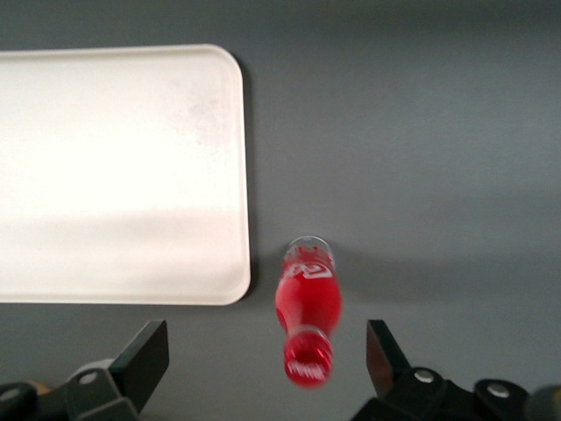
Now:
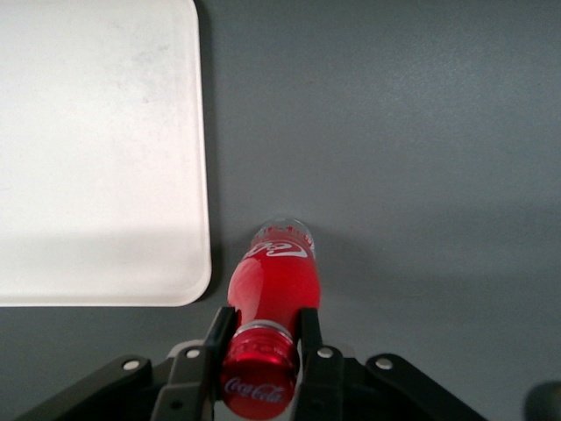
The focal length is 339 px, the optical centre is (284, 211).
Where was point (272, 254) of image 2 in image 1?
[308, 277]
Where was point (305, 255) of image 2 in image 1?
[331, 275]
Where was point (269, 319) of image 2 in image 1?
[310, 324]
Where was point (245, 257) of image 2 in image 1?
[287, 276]
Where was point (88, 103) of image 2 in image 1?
[152, 144]
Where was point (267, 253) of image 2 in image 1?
[304, 275]
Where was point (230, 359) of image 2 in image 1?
[291, 348]
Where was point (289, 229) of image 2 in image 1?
[315, 249]
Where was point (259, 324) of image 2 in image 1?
[306, 327]
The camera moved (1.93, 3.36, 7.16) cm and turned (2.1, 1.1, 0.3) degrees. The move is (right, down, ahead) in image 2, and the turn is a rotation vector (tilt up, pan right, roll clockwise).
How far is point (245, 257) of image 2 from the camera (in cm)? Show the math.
Same point in image 1: (287, 276)
Lens distortion: small
Corrected for the turn = (287, 276) rotated by (-2.1, -1.1, -0.3) degrees = (281, 289)
Shift in x = 281 − 245 = 36 px
Pixels from centre = 281 − 284 = -3 px
Depth = (focal length × move right − pixels from centre × move ahead) / shift = (339 × 1.93 − (-3) × 7.16) / 36 = (654.27 − (-21.48)) / 36 = 675.75 / 36 = 18.8 cm
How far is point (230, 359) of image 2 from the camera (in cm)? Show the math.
Same point in image 1: (291, 348)
Lens distortion: small
Corrected for the turn = (291, 348) rotated by (-2.1, -1.1, -0.3) degrees = (285, 363)
Shift in x = 285 − 230 = 55 px
Pixels from centre = 285 − 284 = 1 px
Depth = (focal length × move right − pixels from centre × move ahead) / shift = (339 × 1.93 − 1 × 7.16) / 55 = (654.27 − 7.16) / 55 = 647.11 / 55 = 11.8 cm
